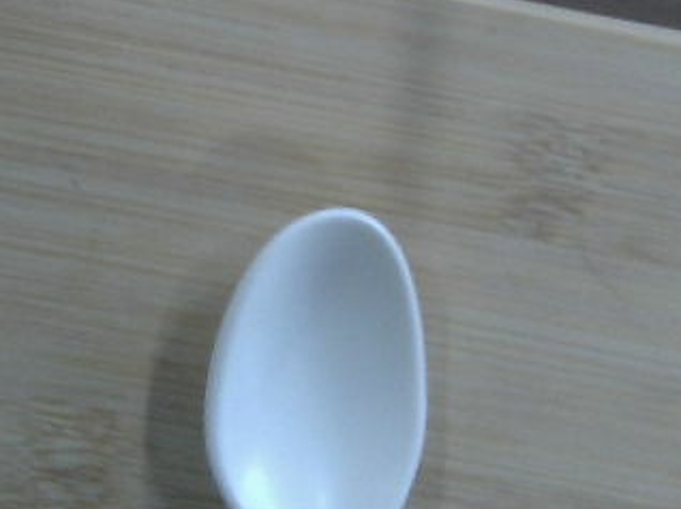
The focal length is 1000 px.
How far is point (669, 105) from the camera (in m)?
0.148
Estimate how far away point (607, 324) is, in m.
0.151
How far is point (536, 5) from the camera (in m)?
0.148
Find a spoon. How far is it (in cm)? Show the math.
Position in the image: (315, 400)
Opposite edges: (206, 421), (425, 421)
Size in pixels = 425 - 206 = 219 px
Real size ≈ 3.1 cm
Depth = focal length × real size / size in pixels = 1000 × 3.1 / 219 = 14.2 cm
